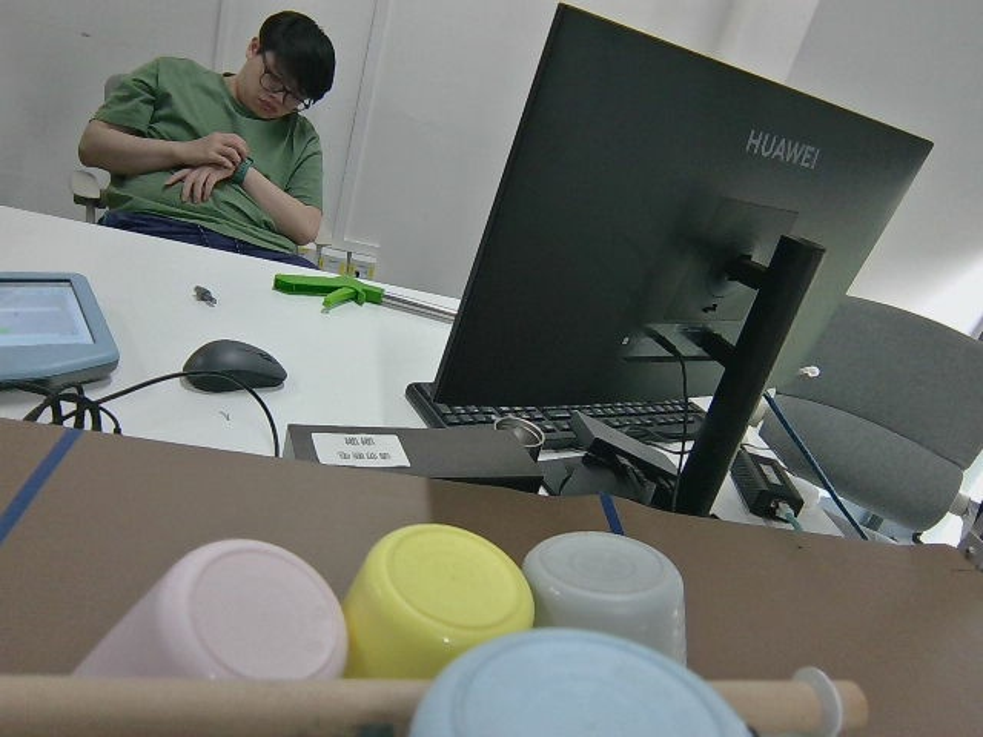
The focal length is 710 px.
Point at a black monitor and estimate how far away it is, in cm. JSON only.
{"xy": [664, 165], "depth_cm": 56.2}
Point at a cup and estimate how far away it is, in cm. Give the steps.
Position in the image: (602, 582)
Opposite edges: (522, 565), (684, 608)
Size in pixels = √((684 − 522)² + (608 − 565)²) = 168 px
True size ≈ 5.7 cm
Depth = focal length × true size ÷ size in pixels = 710 × 5.7 ÷ 168 = 24.1 cm
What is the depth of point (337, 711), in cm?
16.3
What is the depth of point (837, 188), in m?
0.70
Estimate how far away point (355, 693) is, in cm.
16.7
